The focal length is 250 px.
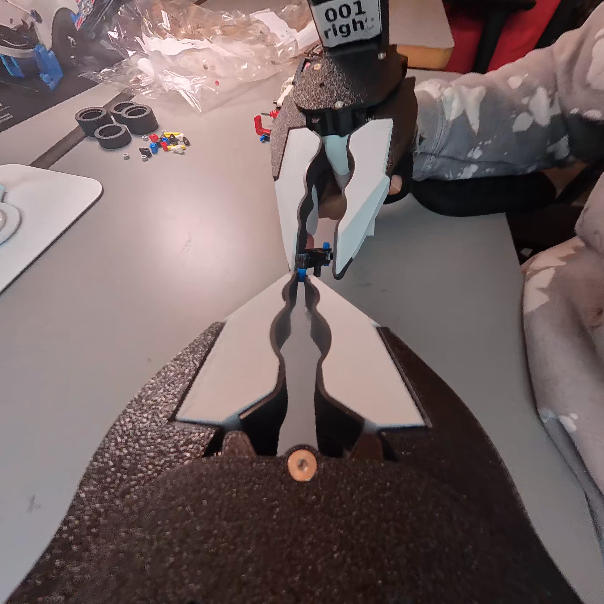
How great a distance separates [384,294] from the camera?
0.240 meters

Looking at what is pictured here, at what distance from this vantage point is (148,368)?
0.204m

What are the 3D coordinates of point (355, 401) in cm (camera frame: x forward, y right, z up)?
(6.9, 1.5, -2.7)

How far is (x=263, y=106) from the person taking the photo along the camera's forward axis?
0.428 m

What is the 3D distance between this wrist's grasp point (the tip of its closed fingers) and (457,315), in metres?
0.162

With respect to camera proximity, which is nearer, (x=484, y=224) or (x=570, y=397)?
(x=570, y=397)

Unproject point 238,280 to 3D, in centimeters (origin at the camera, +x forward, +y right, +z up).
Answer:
(24.9, -6.2, 2.1)

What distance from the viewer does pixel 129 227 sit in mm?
283

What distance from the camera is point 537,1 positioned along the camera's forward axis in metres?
0.707

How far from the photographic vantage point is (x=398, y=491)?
0.157 ft

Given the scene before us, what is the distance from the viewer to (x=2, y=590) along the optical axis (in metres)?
0.141

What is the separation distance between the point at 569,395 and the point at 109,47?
0.787 metres

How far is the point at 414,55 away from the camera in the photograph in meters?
0.493

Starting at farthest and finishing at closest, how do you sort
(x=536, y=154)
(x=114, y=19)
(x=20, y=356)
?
(x=114, y=19) → (x=536, y=154) → (x=20, y=356)

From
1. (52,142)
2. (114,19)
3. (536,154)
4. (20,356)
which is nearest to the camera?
(20,356)

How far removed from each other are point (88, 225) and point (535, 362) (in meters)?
0.450

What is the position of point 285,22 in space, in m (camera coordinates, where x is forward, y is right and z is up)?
(0.482, -0.032, 0.532)

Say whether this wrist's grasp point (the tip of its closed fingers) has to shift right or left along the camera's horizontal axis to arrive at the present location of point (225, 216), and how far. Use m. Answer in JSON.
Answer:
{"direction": "left", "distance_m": 0.089}

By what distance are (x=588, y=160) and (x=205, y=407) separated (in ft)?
1.436

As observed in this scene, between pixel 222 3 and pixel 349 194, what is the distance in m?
0.869

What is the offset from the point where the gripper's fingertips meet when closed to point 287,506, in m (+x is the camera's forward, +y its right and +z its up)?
(-0.107, -0.003, -0.051)

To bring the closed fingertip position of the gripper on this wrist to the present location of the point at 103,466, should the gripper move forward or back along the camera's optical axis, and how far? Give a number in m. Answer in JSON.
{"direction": "back", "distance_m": 0.098}

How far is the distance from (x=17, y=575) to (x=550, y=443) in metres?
0.342

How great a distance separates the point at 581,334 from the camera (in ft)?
0.608

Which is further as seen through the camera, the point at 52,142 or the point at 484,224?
the point at 52,142

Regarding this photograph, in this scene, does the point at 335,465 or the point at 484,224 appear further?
the point at 484,224

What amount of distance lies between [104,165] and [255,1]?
2.270 ft
